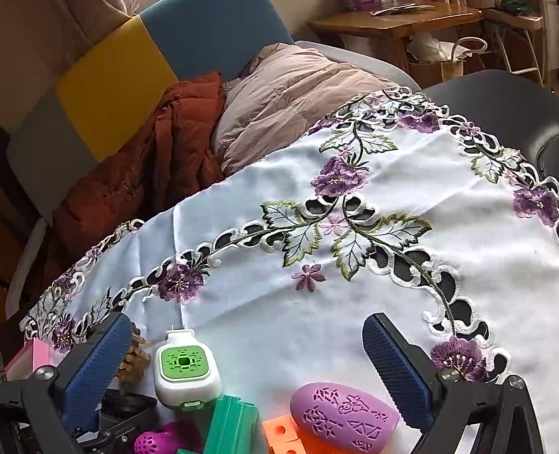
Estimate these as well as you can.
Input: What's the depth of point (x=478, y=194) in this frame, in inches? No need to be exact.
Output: 9
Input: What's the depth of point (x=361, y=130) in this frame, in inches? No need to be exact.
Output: 13
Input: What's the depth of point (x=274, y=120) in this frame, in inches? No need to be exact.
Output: 18
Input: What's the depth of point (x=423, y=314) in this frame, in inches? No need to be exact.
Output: 7
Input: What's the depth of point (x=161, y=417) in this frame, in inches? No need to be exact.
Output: 7
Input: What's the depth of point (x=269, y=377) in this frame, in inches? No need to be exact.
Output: 8
